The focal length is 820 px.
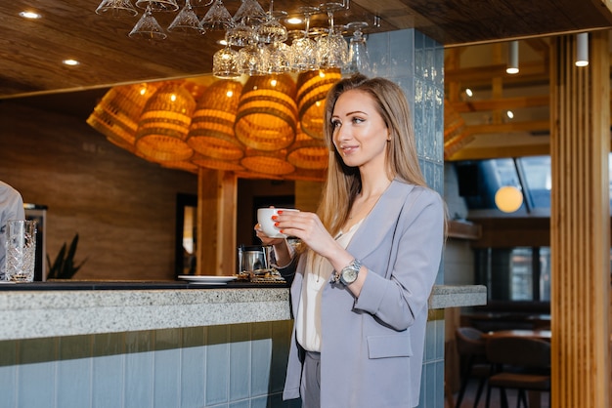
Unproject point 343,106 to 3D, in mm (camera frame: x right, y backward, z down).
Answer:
(106, -2305, -273)

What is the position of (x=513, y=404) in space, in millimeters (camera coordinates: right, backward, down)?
(2300, -9094, 2225)

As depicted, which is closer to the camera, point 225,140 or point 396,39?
point 396,39

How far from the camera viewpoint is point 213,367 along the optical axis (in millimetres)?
2580

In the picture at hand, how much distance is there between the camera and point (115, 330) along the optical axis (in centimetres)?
186

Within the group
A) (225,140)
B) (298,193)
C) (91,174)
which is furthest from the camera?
(91,174)

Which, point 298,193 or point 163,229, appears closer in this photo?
point 298,193

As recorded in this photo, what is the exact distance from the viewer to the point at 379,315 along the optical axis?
2.04 m

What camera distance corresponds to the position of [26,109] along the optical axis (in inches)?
384

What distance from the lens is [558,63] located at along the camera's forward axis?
6.33 meters

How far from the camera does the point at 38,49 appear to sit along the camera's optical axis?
445 cm

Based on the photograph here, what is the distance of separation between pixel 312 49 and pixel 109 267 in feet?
26.4

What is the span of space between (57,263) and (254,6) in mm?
6227

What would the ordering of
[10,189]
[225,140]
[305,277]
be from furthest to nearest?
[225,140]
[10,189]
[305,277]

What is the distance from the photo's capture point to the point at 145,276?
1151 cm

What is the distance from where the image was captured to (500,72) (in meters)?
7.43

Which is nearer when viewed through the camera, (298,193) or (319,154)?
(319,154)

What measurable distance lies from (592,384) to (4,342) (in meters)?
4.92

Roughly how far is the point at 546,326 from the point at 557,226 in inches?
146

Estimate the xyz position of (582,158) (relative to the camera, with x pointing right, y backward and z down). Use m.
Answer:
(2.05, -6.09, -0.34)

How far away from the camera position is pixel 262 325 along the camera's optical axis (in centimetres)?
281

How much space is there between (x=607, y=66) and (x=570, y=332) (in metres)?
2.06

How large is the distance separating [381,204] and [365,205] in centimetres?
14
